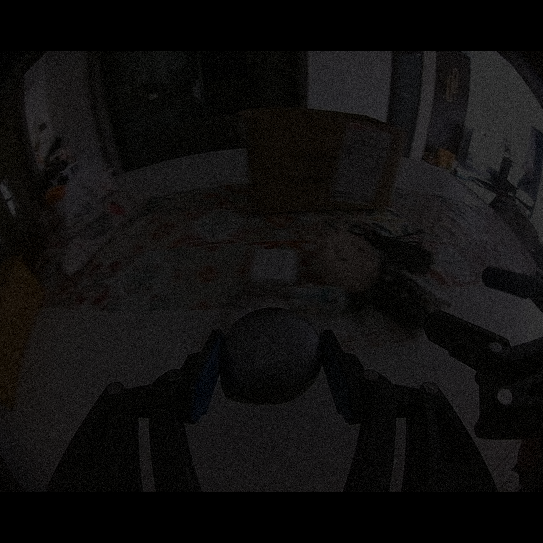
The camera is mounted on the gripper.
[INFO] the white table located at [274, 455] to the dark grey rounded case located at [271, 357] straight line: 0.102 meters
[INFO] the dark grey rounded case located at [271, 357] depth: 0.099 meters
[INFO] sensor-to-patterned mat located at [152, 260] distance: 0.268 meters
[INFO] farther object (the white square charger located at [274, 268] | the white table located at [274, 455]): The white square charger
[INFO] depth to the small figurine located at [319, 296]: 0.194 meters
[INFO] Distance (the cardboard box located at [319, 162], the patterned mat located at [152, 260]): 0.266 meters
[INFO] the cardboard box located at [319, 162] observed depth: 0.260 meters
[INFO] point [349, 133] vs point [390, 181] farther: Point [390, 181]
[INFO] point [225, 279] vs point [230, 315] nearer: Point [230, 315]
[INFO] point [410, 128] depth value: 2.289 meters
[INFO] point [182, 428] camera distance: 0.051 meters
